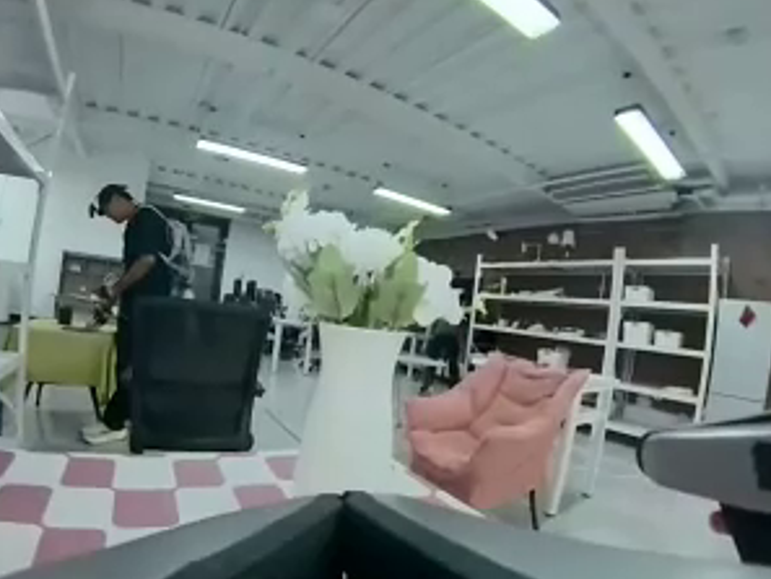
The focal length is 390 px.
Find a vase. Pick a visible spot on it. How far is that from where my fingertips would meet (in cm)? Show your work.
Where the fingertips would meet: at (365, 486), depth ≈ 11.0 cm
Vase: at (349, 427), depth ≈ 31.9 cm
Forward = object depth − fingertip depth = 31.9 − 11.0 = 20.9 cm
Right of the fingertips ≈ 0.1 cm
Down from the fingertips ≈ 4.8 cm
Straight-line distance = √(forward² + right² + down²) = √(20.9² + 0.1² + 4.8²) = 21.4 cm
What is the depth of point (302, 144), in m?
4.45
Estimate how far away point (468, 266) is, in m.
5.64
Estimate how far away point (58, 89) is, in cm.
142.7
